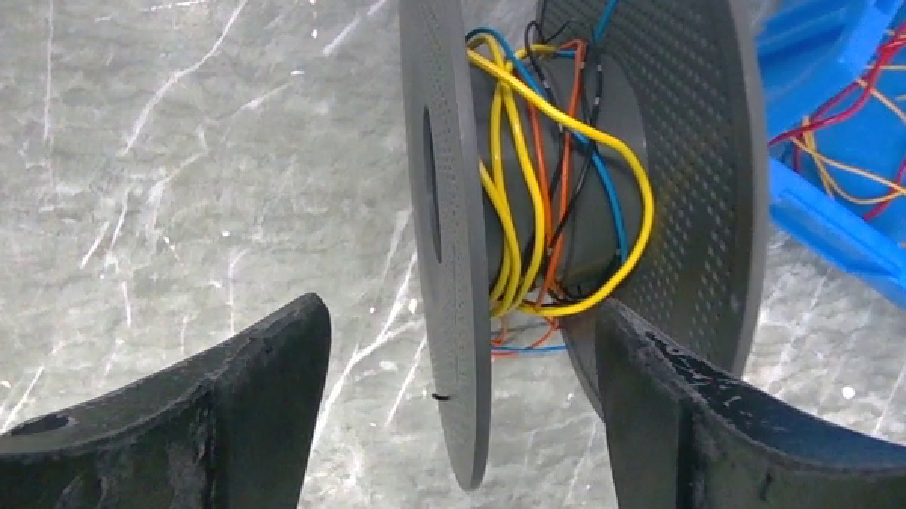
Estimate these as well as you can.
How far to the side of the end effector does the dark grey spool at (665, 94) lie in mm? Format: JSON Count right as positive.

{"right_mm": 53}

how far ahead of the gripper tips is the dark grey spool at (665, 94) along its axis
In mm, please. Format: JSON

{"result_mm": 59}

